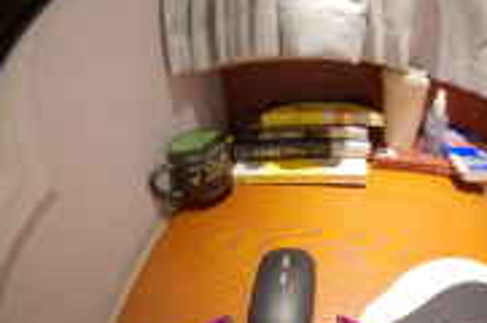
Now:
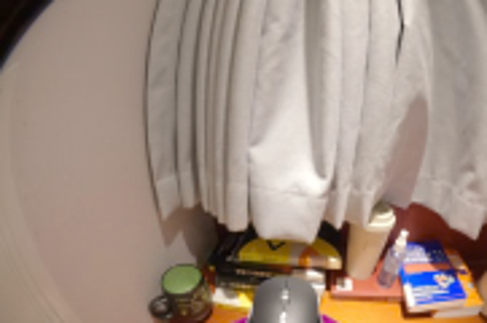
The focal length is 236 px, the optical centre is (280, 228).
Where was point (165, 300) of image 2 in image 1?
[171, 166]
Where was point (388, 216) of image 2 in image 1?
[423, 74]
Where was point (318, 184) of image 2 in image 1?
[355, 6]
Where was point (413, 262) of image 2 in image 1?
[451, 139]
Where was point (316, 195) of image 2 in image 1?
[354, 13]
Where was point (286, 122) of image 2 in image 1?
out of view
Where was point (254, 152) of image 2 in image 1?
out of view
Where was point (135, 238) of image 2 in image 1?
[139, 88]
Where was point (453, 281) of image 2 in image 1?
out of view
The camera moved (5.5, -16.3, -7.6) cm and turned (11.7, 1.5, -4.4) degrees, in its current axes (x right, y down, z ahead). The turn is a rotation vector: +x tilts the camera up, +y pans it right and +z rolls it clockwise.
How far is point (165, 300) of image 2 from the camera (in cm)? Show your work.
Same point in image 1: (171, 166)
Lens distortion: too large to triangulate
Depth ≈ 37.1 cm
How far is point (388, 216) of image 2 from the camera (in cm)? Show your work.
Same point in image 1: (423, 74)
Lens distortion: too large to triangulate
Depth ≈ 40.8 cm
